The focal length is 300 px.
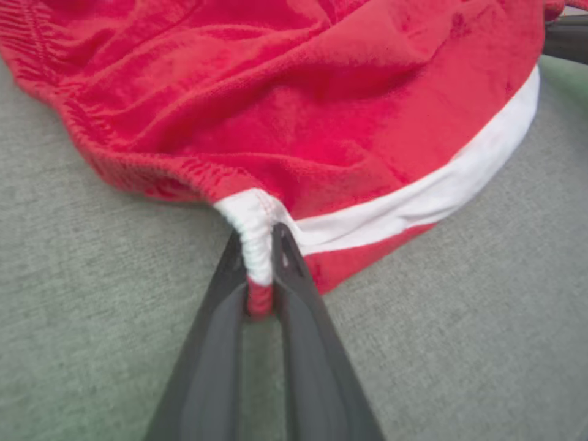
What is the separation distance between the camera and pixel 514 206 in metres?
0.151

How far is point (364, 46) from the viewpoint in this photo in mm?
127

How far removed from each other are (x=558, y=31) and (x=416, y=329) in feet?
0.676

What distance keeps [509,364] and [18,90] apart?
0.726 feet

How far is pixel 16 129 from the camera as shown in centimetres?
10.4

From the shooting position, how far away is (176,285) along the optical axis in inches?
3.76

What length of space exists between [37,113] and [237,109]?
0.081 metres

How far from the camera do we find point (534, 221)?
15.0 centimetres

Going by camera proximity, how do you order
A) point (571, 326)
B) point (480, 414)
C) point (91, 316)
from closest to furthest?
point (91, 316) < point (480, 414) < point (571, 326)

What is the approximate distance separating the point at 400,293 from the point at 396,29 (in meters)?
0.121

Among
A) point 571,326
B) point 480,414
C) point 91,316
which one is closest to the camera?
point 91,316

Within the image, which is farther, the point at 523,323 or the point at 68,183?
the point at 523,323

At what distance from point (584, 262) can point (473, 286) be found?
0.068 metres

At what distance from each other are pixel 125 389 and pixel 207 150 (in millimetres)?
81

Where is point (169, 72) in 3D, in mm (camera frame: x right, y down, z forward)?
(-49, -58, 112)

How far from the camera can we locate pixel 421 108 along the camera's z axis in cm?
14.5

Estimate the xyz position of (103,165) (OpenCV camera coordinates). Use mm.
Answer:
(-65, -19, 98)

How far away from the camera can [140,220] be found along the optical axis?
10.1 centimetres

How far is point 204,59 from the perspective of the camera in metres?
0.115

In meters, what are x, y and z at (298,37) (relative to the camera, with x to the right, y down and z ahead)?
(0.002, -0.076, 0.123)

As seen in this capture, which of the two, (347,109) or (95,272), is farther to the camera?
(347,109)

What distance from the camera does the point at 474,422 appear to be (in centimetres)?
10.4

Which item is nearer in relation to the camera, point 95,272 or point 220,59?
point 95,272
